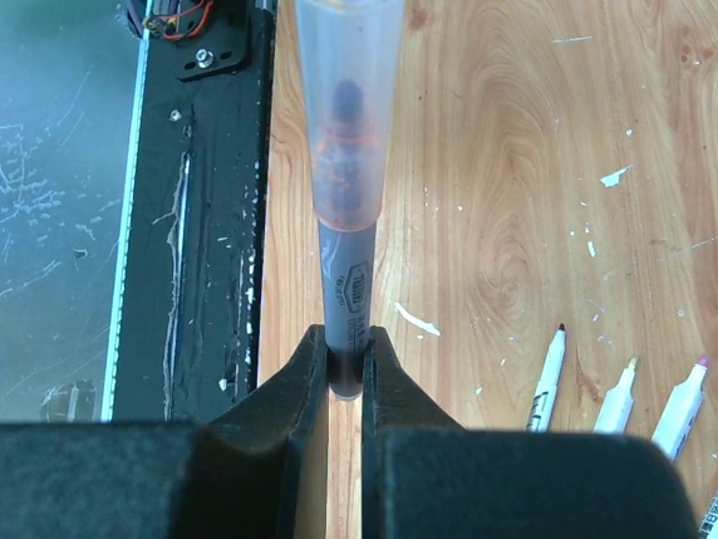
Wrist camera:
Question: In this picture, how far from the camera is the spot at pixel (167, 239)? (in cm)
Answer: Around 37.9cm.

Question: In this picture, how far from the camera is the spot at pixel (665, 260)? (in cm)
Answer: Around 25.1cm.

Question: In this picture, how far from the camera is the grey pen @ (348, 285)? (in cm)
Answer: Around 10.1cm.

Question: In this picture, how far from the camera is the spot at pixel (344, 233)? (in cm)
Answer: Around 9.1cm.

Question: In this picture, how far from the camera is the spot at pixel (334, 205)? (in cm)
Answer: Around 8.6cm.

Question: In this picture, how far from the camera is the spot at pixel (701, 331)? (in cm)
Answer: Around 23.9cm.

